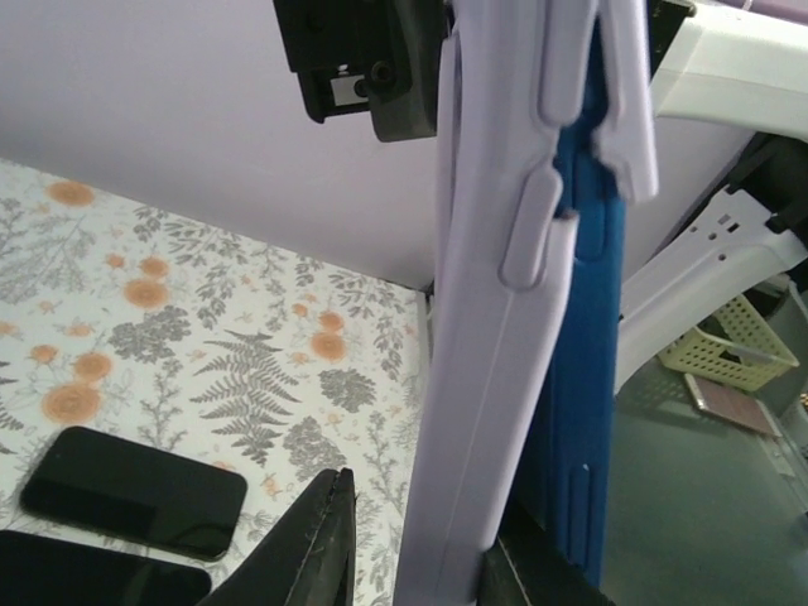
Query: The phone at (111, 486) — how long is it?
Result: It measures roughly 0.145 m.
Query: Give your best guess for how wide the phone at (111, 486) is.
Result: Best guess: 0.068 m.
Query: What depth would a depth sensor at the camera report for the phone at (111, 486)?
Result: That's 0.397 m.
